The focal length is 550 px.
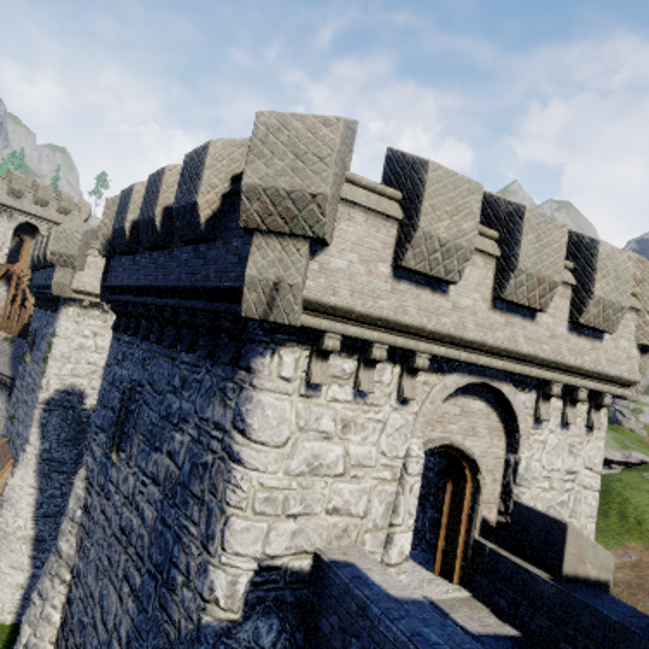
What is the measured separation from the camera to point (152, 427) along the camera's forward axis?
1210 cm

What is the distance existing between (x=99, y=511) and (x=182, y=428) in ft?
16.7

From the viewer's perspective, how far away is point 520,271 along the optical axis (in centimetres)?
1047

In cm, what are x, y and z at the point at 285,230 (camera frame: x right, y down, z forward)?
(-59, -143, 812)

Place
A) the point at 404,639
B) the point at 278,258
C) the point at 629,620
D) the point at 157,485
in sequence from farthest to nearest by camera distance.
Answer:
the point at 157,485 > the point at 629,620 > the point at 278,258 > the point at 404,639

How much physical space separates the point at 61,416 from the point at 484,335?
2144 centimetres

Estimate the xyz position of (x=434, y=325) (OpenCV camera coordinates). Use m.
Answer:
(1.91, -0.03, 9.89)

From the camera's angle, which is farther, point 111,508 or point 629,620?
point 111,508

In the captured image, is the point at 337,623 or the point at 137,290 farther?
the point at 137,290

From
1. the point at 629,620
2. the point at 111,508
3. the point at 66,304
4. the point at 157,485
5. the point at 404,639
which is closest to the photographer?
the point at 404,639

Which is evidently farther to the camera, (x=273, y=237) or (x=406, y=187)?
(x=406, y=187)

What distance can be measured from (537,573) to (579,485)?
389cm

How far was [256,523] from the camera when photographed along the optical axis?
28.6ft

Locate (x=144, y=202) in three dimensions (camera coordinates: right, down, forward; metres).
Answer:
(-4.29, -2.91, 12.65)

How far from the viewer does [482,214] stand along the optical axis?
37.0 ft

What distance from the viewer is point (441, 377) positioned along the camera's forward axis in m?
10.8

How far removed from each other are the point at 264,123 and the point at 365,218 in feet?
7.23

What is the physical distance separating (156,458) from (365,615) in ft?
18.5

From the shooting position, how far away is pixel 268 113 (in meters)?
8.08

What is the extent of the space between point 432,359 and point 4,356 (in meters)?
38.2

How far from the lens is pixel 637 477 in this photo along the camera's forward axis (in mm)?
49398

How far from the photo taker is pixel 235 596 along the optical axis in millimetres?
8659

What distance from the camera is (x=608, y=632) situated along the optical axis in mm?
9068
